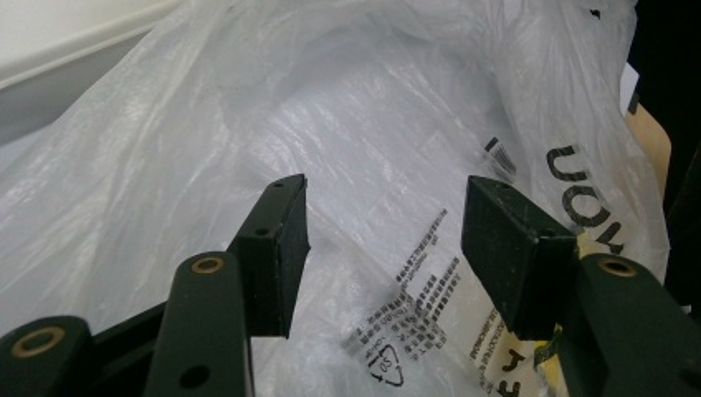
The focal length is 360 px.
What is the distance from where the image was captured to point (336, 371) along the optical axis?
0.479ft

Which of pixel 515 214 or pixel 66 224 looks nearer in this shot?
pixel 515 214

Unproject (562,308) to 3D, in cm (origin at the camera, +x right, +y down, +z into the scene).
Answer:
(4.5, 2.3, 7.6)

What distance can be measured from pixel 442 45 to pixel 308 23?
9.9 centimetres

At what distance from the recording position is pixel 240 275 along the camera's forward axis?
0.070 m

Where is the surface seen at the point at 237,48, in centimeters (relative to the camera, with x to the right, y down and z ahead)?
(-5.8, -7.6, 18.2)

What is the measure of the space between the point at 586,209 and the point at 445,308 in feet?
0.347

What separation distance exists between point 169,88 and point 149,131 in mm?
24

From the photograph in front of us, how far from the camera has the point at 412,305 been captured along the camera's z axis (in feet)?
0.516

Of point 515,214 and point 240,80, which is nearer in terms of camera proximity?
point 515,214

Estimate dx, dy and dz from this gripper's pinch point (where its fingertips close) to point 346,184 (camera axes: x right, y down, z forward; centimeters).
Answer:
(-1.2, -0.9, 7.0)

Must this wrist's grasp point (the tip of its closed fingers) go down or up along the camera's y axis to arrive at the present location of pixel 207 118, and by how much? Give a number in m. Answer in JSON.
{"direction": "up", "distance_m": 0.039}

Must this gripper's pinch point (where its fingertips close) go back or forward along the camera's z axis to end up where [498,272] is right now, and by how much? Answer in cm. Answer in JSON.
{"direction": "back", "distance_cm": 2.4}

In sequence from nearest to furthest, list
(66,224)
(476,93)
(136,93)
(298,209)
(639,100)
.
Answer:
(298,209) < (66,224) < (136,93) < (476,93) < (639,100)

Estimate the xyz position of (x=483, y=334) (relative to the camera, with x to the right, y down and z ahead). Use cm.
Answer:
(6.8, 6.9, 18.2)

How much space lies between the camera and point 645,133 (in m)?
0.392

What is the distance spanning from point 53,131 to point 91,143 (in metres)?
0.013

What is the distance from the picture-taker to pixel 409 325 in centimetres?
15.7

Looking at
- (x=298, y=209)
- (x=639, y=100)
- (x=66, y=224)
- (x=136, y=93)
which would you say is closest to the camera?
(x=298, y=209)

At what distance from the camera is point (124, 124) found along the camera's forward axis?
5.79 inches

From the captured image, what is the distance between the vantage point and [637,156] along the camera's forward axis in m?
0.207

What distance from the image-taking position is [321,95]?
0.641 ft

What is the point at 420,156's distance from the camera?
20.8 cm

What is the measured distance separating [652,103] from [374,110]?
41.2 centimetres

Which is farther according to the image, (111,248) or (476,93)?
(476,93)

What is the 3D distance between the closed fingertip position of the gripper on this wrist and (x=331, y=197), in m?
0.067

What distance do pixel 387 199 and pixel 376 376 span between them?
0.276 feet
